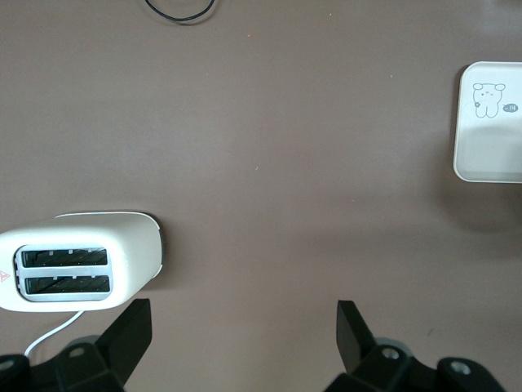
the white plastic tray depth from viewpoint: 0.591 metres.
